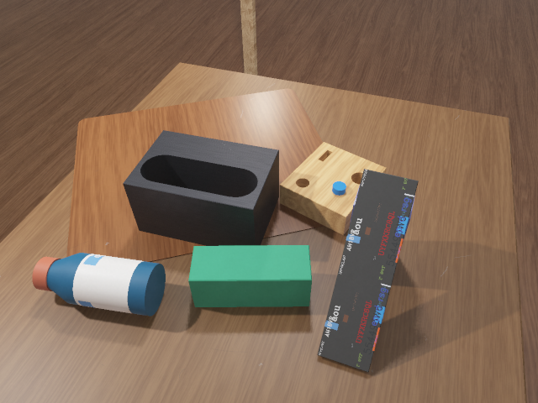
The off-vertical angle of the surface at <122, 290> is 49°.
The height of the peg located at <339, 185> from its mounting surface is 0.007 m.
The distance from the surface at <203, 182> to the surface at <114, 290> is 0.145 m.
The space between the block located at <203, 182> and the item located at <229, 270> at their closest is 0.018 m.
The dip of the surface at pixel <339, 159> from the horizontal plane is 0°.
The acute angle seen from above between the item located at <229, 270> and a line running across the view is 0°.
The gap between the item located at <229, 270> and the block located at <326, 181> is 0.061 m.
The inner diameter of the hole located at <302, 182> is 0.015 m.
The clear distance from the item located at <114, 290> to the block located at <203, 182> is 0.052 m.
